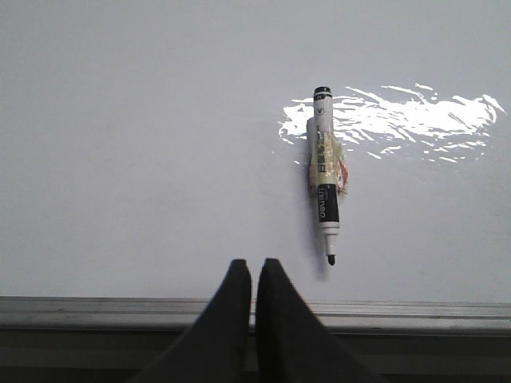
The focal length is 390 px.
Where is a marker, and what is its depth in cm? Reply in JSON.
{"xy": [323, 111], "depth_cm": 30.1}
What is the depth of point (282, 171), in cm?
31.5
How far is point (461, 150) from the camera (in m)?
0.323
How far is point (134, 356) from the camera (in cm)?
26.8
